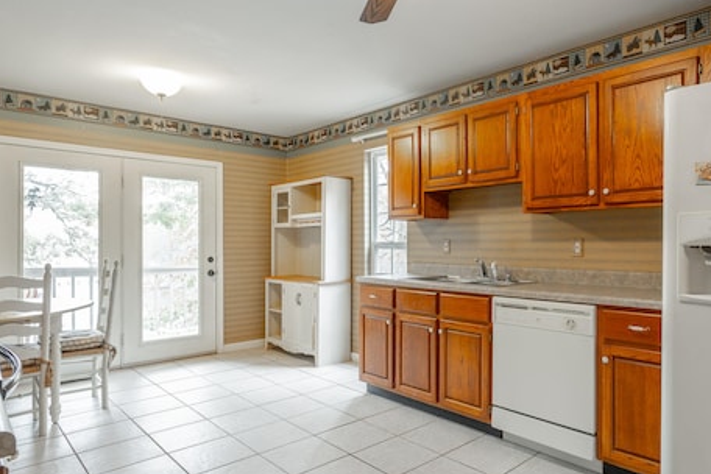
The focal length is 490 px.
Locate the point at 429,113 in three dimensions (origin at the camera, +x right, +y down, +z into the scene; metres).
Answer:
(0.66, -1.08, 4.32)

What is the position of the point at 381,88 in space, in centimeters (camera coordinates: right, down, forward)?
(23, -126, 424)

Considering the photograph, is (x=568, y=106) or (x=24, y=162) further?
(x=24, y=162)

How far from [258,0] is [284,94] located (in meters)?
1.65

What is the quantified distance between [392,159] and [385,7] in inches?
79.3

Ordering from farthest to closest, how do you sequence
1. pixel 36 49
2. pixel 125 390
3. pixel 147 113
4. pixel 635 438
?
1. pixel 147 113
2. pixel 125 390
3. pixel 36 49
4. pixel 635 438

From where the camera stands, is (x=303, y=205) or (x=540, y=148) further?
(x=303, y=205)

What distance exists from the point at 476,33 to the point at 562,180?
1.07 meters

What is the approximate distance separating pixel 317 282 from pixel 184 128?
2173mm

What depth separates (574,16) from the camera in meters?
2.77

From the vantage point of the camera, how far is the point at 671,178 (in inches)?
74.0

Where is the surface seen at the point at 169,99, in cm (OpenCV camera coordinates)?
(-167, -125, 477)

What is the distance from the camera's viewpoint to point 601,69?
3067 mm

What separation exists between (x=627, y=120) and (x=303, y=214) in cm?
370

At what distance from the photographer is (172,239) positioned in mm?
5371

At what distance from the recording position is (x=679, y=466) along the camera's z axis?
179 centimetres

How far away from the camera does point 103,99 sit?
15.7ft

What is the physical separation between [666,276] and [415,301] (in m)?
1.89

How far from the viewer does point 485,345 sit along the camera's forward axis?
3.04 meters

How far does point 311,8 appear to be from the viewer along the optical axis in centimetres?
285

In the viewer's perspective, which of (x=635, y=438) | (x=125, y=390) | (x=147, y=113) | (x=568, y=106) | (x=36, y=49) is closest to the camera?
(x=635, y=438)

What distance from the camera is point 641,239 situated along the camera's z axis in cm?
283

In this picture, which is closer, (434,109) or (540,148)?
(540,148)
